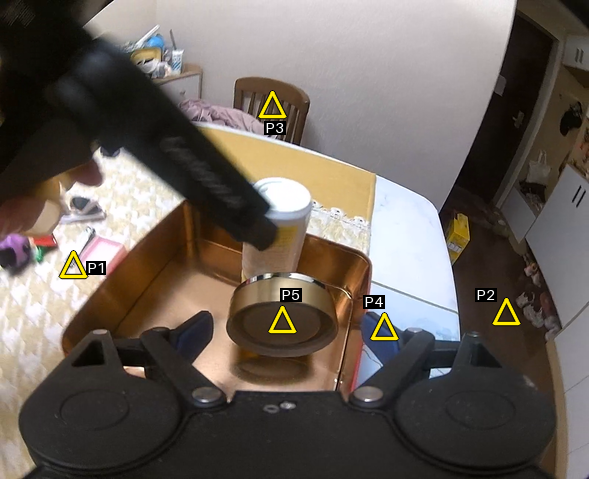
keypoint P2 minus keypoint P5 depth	120.5 cm
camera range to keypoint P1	24.2 cm
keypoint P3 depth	108.1 cm
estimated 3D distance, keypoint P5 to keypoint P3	117.8 cm
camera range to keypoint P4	11.0 cm
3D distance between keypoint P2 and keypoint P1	200.6 cm
